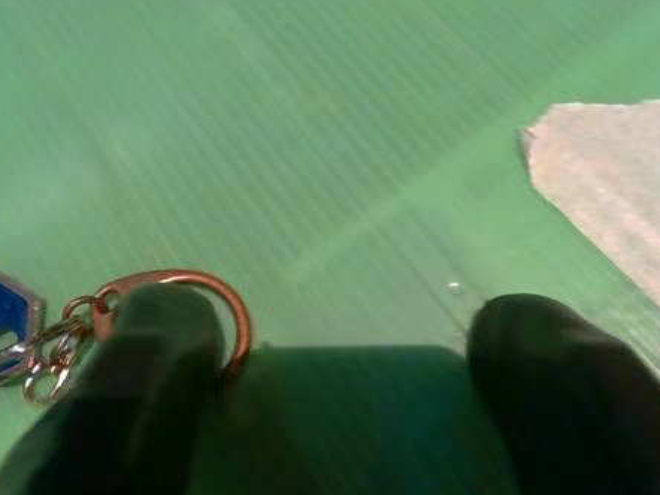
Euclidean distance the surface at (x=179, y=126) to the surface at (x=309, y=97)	31 mm
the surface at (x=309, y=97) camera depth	140 mm
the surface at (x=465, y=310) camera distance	116 mm
